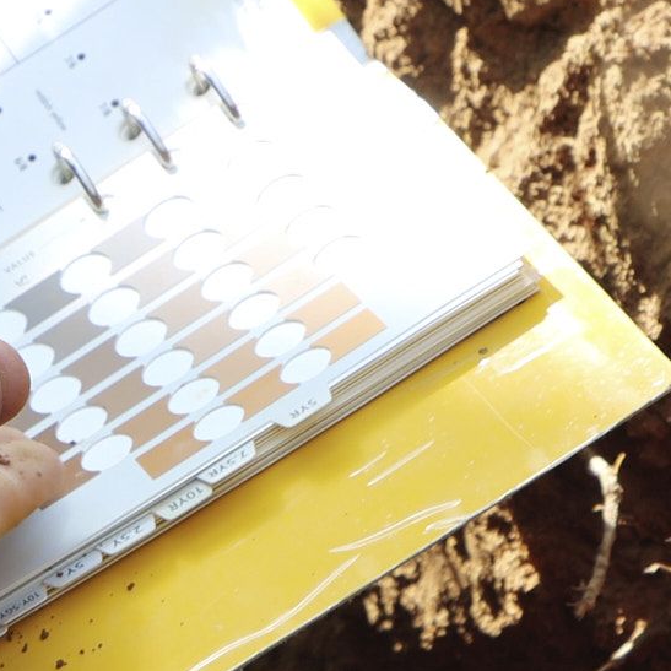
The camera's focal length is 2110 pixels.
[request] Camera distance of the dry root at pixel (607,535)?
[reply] 58.2 cm
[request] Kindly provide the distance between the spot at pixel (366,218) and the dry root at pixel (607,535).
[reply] 11.0 cm
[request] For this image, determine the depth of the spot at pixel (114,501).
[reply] 57.7 cm
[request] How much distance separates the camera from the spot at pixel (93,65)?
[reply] 62.3 cm
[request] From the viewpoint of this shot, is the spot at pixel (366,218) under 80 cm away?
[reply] yes
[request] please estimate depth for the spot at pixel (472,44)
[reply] 64.6 cm
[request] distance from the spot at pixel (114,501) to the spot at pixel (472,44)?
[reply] 19.1 cm
